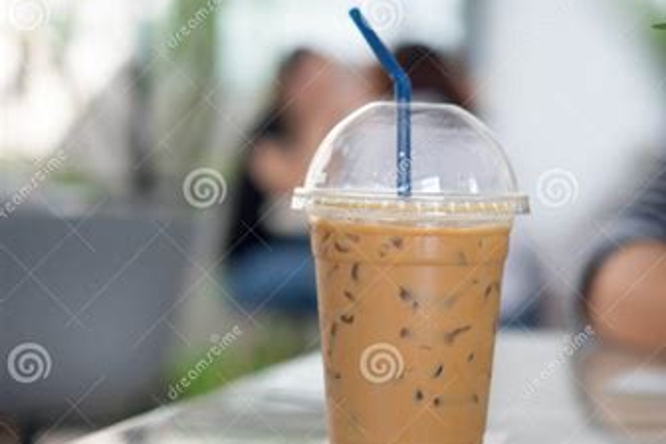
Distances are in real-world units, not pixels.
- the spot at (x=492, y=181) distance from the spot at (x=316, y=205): 7.7 cm.
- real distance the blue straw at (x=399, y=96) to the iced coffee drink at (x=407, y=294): 8.3 cm.
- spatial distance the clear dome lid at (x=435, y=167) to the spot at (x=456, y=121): 2.5 cm.
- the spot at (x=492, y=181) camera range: 91.9 cm.
